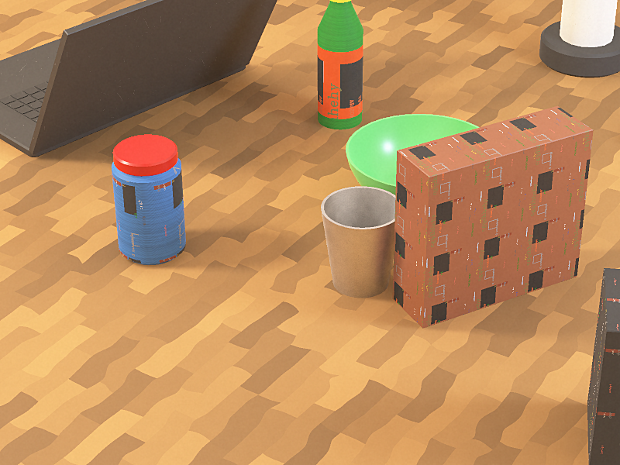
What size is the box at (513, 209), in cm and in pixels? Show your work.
True size ≈ 20.7 cm
Opposite edges: (394, 243), (586, 190)
Size in the image = √((586 − 394)² + (243 − 190)²) = 199 px
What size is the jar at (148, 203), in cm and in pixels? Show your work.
True size ≈ 14.1 cm
Opposite edges: (144, 134), (152, 264)
Size in the image = √((152 − 144)² + (264 − 134)²) = 130 px
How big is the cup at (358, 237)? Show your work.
True size ≈ 11.8 cm
Opposite edges: (358, 186), (358, 297)
Size in the image = 297 − 186 = 111 px
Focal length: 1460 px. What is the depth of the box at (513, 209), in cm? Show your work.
Distance = focal length × true size / size in the image = 1460 × 20.7 / 199 = 151.9 cm
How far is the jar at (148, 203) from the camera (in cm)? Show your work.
Distance = focal length × true size / size in the image = 1460 × 14.1 / 130 = 158.4 cm
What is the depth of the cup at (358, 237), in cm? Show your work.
Distance = focal length × true size / size in the image = 1460 × 11.8 / 111 = 155.2 cm
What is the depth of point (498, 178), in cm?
144.6
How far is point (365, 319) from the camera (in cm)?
151.1
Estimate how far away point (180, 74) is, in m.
1.889
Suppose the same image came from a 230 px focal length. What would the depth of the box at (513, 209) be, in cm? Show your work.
Distance = focal length × true size / size in the image = 230 × 20.7 / 199 = 23.9 cm
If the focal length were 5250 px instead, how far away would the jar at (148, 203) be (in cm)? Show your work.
Distance = focal length × true size / size in the image = 5250 × 14.1 / 130 = 569.4 cm
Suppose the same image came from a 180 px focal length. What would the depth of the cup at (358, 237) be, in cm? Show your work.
Distance = focal length × true size / size in the image = 180 × 11.8 / 111 = 19.1 cm
